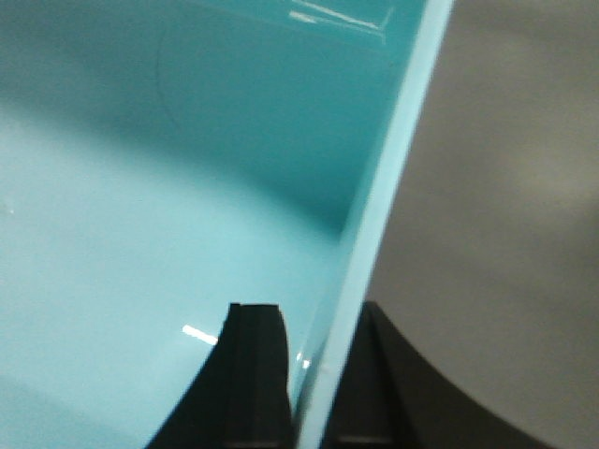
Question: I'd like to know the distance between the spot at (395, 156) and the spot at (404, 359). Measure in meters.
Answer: Close to 0.045 m.

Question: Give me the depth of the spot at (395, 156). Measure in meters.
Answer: I'd estimate 0.106 m.

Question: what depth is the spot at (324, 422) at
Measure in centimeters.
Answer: That's 7.6 cm.

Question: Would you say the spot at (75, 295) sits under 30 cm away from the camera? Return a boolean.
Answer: true

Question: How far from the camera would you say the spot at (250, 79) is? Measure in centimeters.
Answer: I'd estimate 18.9 cm.

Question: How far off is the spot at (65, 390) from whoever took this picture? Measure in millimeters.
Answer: Maybe 199 mm.

